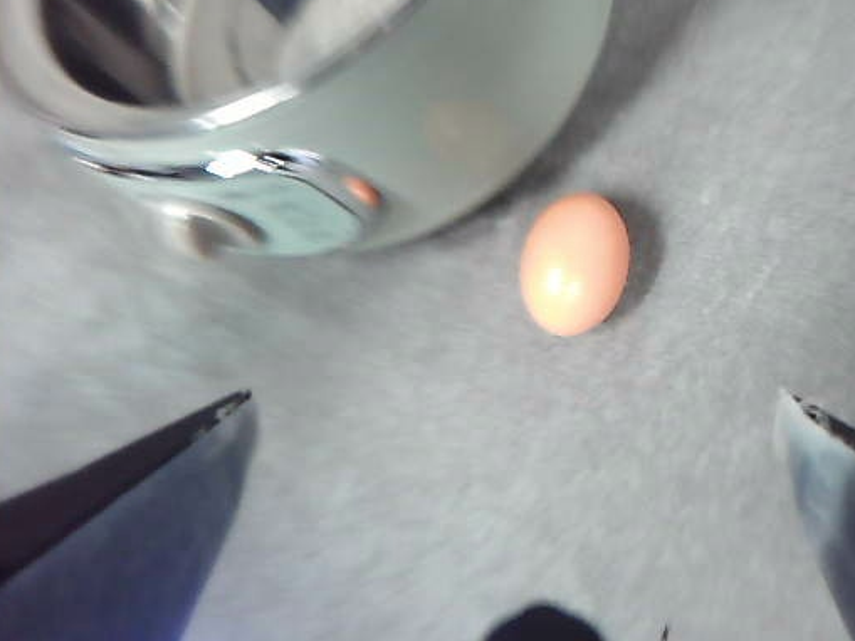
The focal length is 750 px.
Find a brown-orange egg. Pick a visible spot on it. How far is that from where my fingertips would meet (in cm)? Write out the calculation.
Where the fingertips would meet: at (533, 412), depth: about 13.4 cm
Brown-orange egg: at (575, 259), depth: about 29.3 cm
Forward = object depth - fingertip depth = 29.3 - 13.4 = 15.9 cm
Right of the fingertips: about 1.6 cm
Down from the fingertips: about -2.9 cm
Straight-line distance = sqrt(forward^2 + right^2 + down^2) = sqrt(15.9^2 + 1.6^2 + (-2.9)^2) = 16.2 cm
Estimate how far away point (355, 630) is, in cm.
30.9
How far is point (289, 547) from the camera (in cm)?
32.8
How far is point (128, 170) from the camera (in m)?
0.260
